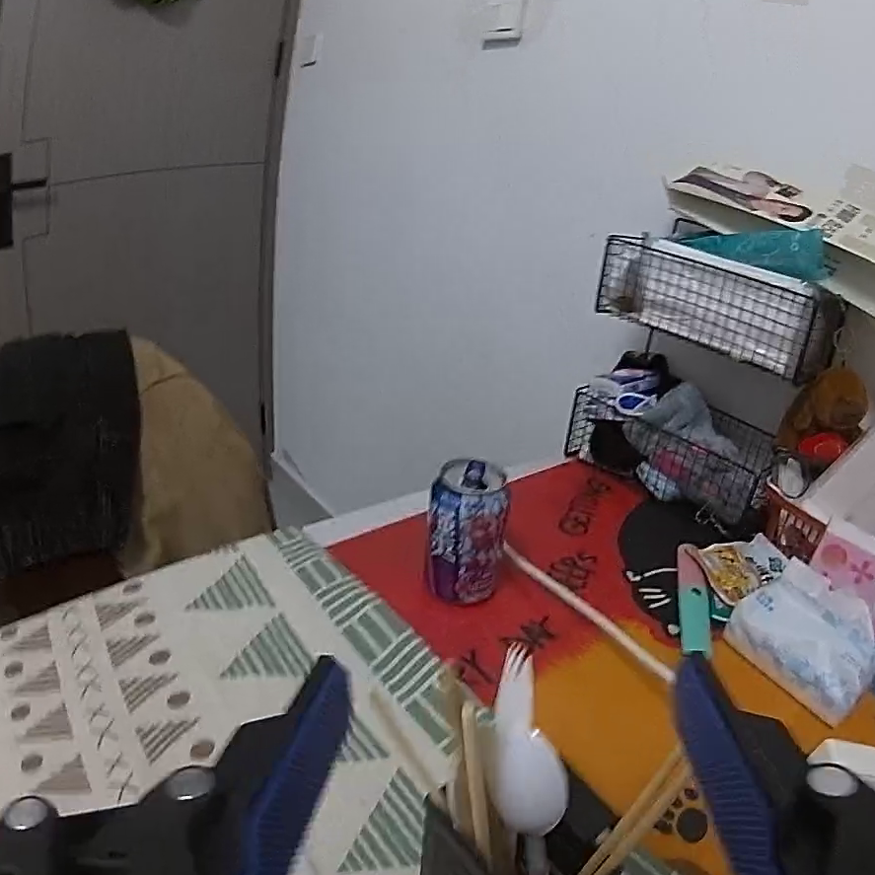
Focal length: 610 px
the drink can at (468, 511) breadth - 6.0 centimeters
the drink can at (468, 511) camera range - 46.1 centimeters
